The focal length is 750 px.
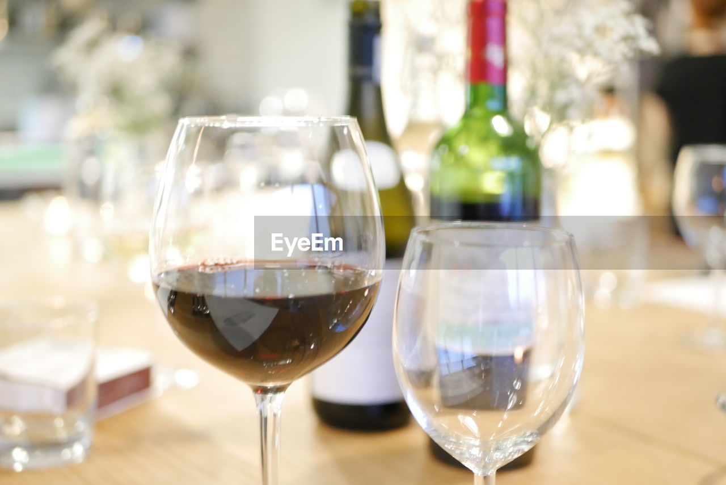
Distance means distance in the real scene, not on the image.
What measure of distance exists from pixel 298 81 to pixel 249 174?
530cm

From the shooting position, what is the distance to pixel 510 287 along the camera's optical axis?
1.35 feet

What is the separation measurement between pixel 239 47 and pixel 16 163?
1791 millimetres

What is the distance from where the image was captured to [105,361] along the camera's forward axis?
77 centimetres

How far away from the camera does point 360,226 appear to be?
47cm

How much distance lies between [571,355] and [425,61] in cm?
55

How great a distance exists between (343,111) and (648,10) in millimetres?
3412

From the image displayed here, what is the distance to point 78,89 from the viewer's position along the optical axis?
7.67 feet

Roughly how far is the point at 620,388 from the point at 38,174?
477cm

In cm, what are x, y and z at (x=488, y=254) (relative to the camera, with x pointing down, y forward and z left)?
(1, 41, -7)

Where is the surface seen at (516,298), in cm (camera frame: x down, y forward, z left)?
(3, 41, -8)

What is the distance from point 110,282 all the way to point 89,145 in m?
0.39

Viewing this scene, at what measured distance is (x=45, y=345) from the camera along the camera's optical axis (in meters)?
0.66

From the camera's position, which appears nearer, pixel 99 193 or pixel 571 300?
pixel 571 300

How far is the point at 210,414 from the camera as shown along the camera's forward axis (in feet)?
2.36

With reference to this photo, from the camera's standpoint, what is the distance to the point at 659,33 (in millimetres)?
3732

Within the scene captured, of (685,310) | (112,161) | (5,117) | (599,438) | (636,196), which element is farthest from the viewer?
(5,117)

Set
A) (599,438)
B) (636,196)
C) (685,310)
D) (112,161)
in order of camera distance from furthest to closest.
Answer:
(636,196) > (112,161) > (685,310) > (599,438)

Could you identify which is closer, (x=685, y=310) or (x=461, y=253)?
(x=461, y=253)

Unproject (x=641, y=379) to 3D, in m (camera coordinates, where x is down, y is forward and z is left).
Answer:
(0.15, 0.83, -0.31)

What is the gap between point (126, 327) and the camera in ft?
3.34

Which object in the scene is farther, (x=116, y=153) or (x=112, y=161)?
(x=116, y=153)

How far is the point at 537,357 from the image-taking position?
1.37 feet
